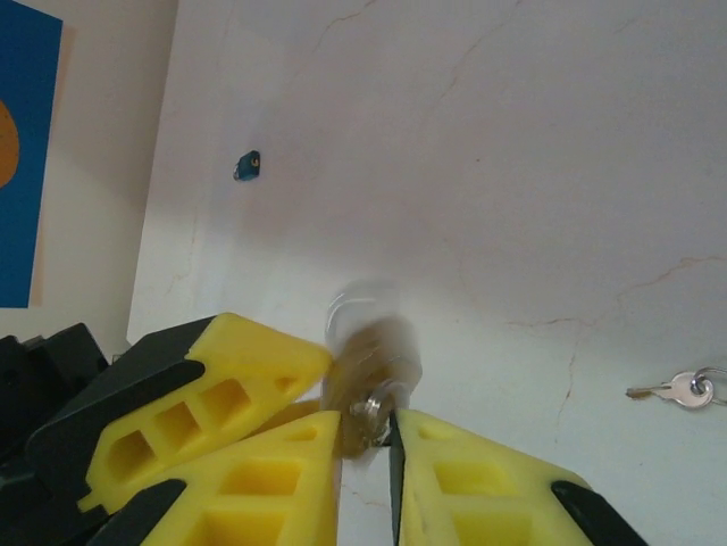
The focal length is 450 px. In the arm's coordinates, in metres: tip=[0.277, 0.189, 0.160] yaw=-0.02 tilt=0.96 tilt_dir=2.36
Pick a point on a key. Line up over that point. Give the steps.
Key: pixel (688, 390)
Spot straight below the gripper: (609, 383)
Offset right in the image ≈ 0.029 m
Offset up in the image ≈ 0.000 m
Image right, in the arm's axes = (cos(yaw), sin(yaw)) = (cos(-0.02), sin(-0.02)) = (1.000, -0.020)
Image up, in the arm's axes = (-sin(yaw), cos(yaw)) = (0.020, 1.000)
Move = offset right * image right + offset up * image up = 0.029 * (1.000, -0.020) + 0.000 * (0.020, 1.000) = (0.029, -0.001) m
New position = tip + move = (0.277, 0.189) + (0.029, -0.001) = (0.306, 0.188) m
Length of the move = sqrt(0.029^2 + (-0.001)^2) = 0.029 m
Lined up to begin with (within 0.02 m)? 0.029 >= 0.02, so no
